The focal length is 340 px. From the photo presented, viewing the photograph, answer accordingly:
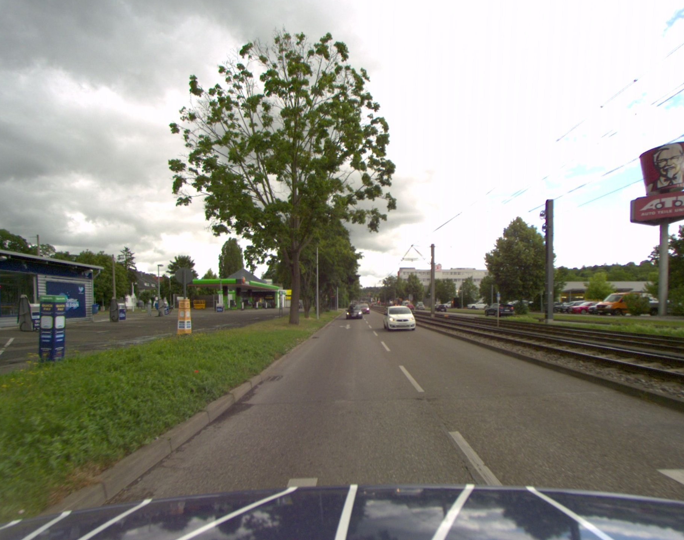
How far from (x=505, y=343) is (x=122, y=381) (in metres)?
11.7

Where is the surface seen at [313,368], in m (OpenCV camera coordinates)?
(-0.79, 2.79, 9.40)

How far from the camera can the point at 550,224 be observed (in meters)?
20.8

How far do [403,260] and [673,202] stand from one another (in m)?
22.7

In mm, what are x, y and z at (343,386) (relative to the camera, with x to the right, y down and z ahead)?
(31, 2526, 7191)

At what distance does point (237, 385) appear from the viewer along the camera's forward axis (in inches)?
257

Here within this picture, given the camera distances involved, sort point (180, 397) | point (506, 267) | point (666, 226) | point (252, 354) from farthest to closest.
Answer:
1. point (506, 267)
2. point (666, 226)
3. point (252, 354)
4. point (180, 397)

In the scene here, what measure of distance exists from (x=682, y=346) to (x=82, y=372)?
1719 cm

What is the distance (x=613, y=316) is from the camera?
3165cm

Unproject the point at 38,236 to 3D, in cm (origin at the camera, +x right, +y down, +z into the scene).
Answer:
(-2651, -275, 3180)

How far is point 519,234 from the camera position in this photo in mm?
40662

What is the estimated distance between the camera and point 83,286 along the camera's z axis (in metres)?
25.2

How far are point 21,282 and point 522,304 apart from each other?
47.2m

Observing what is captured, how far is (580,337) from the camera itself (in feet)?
49.9

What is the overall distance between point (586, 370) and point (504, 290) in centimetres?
3795

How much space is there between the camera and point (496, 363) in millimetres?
9149

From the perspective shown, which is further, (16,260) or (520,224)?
(520,224)

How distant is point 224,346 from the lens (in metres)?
9.98

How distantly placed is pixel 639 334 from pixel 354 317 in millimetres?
26381

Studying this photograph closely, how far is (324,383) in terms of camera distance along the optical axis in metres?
7.45

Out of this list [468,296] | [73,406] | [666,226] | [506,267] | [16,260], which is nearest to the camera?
[73,406]

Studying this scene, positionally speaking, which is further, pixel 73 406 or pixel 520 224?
pixel 520 224

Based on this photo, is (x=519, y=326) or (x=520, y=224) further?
(x=520, y=224)
